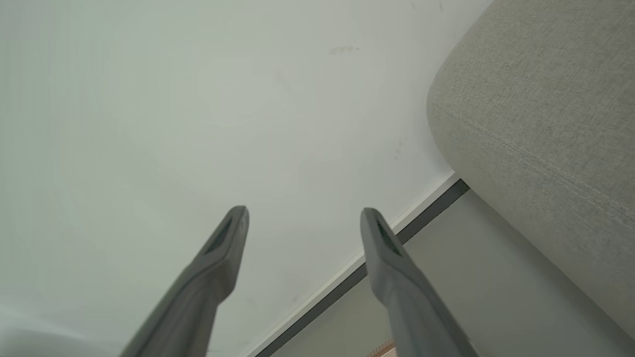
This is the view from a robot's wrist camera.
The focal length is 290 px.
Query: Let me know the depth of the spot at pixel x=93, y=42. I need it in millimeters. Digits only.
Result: 464
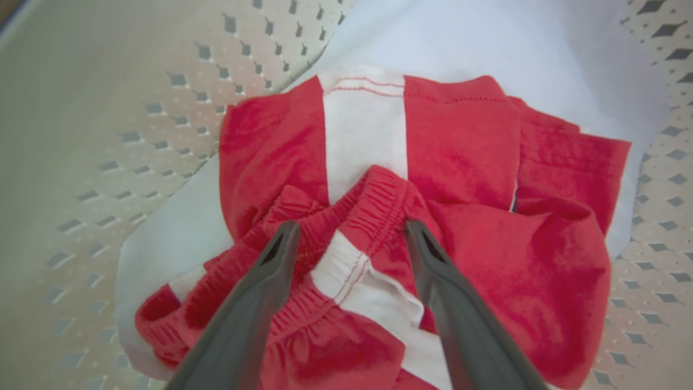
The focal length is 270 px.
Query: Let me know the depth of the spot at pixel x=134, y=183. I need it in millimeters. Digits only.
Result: 113
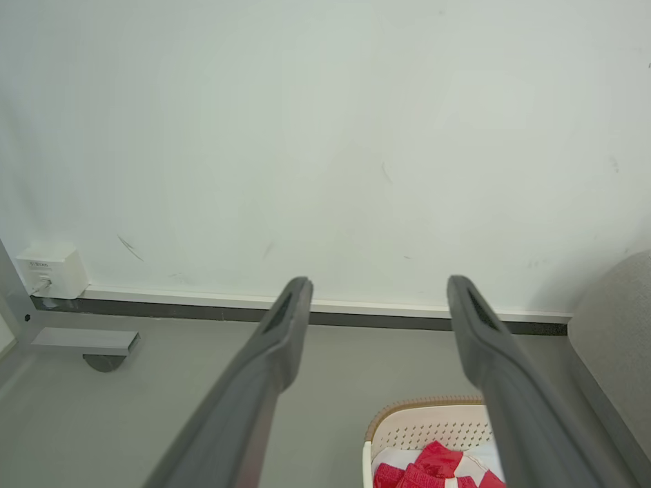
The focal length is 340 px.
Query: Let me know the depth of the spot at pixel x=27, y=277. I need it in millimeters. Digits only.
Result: 697
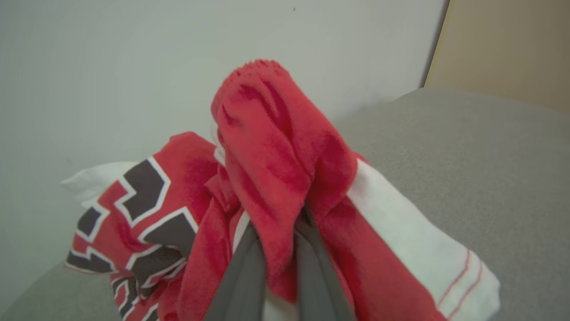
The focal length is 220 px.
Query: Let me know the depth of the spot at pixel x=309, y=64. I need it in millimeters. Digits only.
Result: 440
